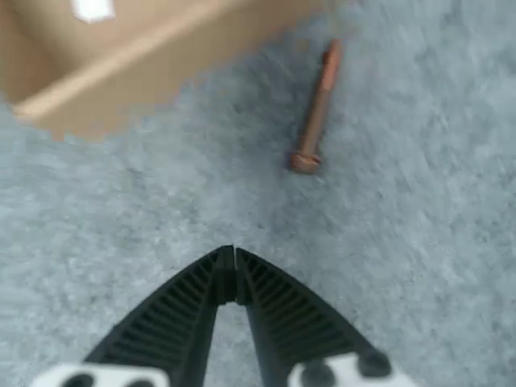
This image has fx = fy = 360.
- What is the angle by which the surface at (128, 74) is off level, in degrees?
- 90 degrees
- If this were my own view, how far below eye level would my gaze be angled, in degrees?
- 89 degrees
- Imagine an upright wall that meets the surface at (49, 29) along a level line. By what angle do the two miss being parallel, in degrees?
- 85 degrees
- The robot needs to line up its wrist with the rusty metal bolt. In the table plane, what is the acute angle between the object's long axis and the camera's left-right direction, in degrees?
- 77 degrees
